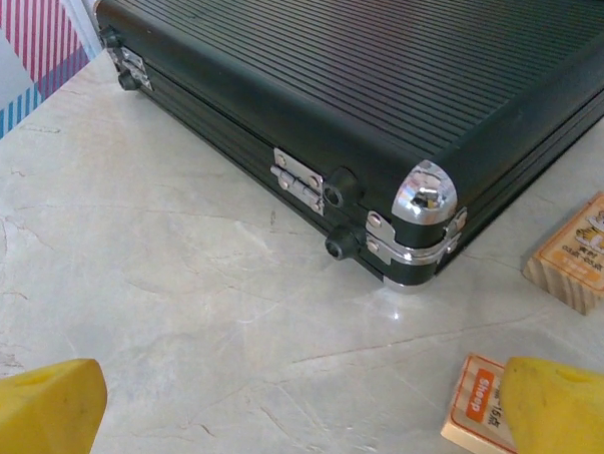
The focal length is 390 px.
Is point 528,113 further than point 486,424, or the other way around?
point 528,113

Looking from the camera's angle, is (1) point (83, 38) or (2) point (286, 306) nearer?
(2) point (286, 306)

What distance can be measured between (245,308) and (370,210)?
0.235 feet

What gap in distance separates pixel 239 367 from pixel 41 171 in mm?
200

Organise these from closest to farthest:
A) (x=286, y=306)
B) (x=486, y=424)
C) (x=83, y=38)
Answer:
1. (x=486, y=424)
2. (x=286, y=306)
3. (x=83, y=38)

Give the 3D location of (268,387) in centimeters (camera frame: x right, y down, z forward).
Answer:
(-1.3, 6.2, 15.0)

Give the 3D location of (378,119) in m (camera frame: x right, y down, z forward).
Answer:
(0.029, -0.041, 0.153)

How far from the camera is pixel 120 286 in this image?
0.617 feet

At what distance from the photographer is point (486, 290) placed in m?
0.172

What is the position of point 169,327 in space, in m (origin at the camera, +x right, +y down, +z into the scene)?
(-0.058, 0.044, 0.171)

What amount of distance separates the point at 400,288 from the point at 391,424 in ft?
0.169

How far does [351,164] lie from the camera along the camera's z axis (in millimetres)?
142

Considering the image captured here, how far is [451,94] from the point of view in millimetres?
160

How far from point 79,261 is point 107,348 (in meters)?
0.058

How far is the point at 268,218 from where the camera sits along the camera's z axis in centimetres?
21.1

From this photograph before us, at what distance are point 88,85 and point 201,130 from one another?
17.0 cm

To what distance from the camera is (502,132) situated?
0.478 feet

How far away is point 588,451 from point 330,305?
11.2 cm

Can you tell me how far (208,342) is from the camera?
0.165m

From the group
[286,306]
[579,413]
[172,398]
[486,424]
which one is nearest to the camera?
[579,413]

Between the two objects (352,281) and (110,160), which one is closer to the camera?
(352,281)

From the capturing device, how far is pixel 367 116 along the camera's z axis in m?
0.153

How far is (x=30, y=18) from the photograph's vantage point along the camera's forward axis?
1.226ft
